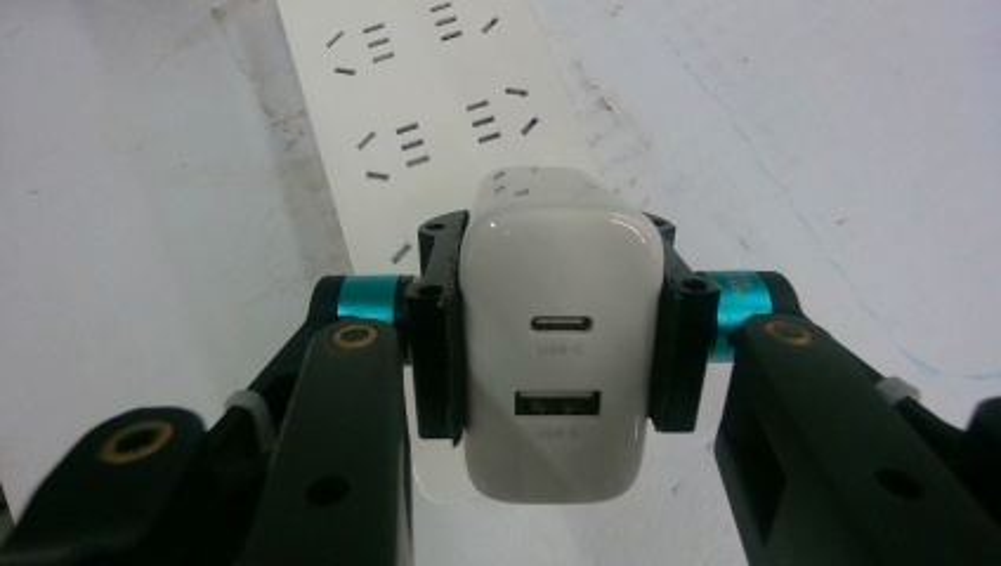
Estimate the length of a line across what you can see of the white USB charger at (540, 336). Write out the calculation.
True span ≈ 3.1 cm
Edge pixels: (468, 336), (655, 336)
Span in the image = 655 - 468 = 187 px
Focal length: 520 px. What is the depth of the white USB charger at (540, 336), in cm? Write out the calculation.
Distance = focal length · true span / span in the image = 520 · 3.1 / 187 = 8.6 cm
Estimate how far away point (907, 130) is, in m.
0.20
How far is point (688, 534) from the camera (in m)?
0.17
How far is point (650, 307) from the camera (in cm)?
8.4
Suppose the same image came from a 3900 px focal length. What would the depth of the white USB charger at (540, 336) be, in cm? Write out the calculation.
Distance = focal length · true span / span in the image = 3900 · 3.1 / 187 = 64.7 cm
